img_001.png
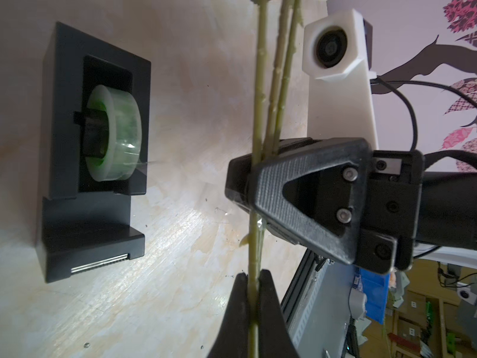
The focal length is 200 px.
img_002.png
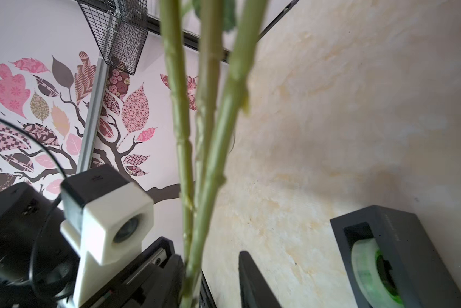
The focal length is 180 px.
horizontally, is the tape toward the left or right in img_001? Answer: left
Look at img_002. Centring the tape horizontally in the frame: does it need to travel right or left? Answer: left
